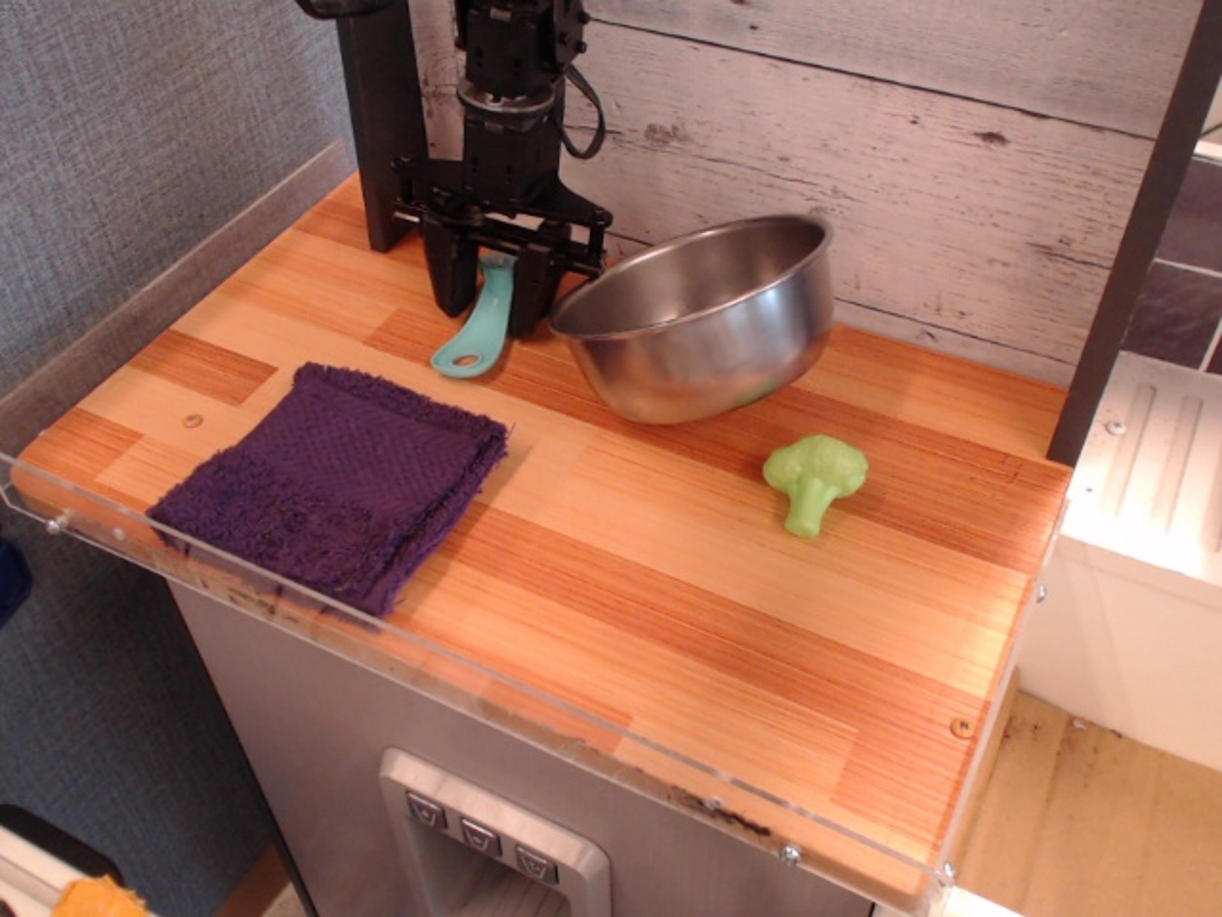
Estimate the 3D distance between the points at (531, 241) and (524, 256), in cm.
0.7
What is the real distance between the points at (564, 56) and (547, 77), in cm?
1.5
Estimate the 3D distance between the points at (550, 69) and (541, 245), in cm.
7.3
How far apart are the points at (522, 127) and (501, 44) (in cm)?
3.3
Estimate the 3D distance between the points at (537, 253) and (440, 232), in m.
0.047
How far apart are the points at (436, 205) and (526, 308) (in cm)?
6.0
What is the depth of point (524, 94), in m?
0.464
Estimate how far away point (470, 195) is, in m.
0.499
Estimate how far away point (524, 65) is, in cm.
45.7
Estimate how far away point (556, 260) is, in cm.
51.2
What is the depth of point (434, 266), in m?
0.525
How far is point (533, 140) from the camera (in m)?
0.486
